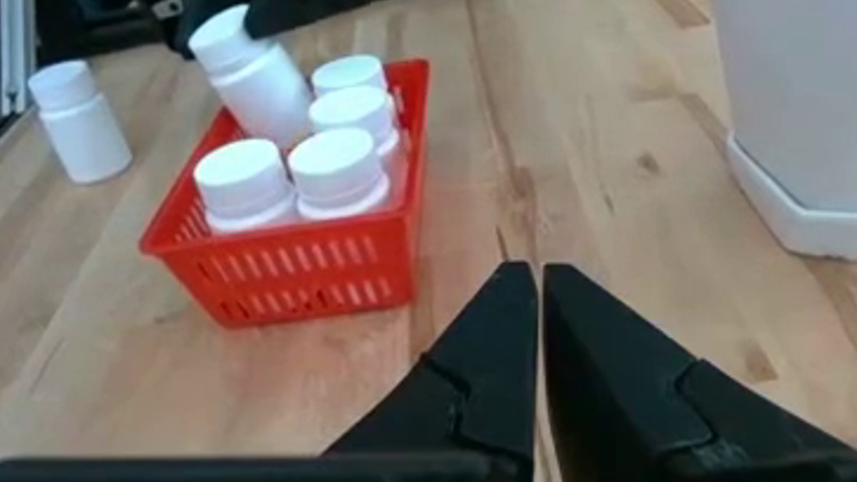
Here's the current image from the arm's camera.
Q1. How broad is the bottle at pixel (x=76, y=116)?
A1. 4 cm.

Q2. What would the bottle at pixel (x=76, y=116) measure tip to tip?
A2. 8 cm.

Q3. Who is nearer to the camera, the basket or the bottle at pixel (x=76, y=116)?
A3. The basket.

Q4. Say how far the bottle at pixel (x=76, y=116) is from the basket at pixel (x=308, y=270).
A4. 25 cm.

